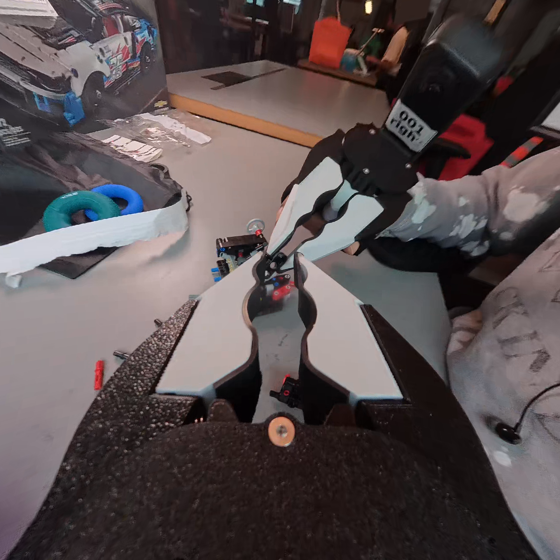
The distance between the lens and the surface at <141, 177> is 13.5 in.
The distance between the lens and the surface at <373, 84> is 81.5 in.
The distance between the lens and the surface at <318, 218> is 9.7 in.
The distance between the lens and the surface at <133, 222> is 10.6 in.
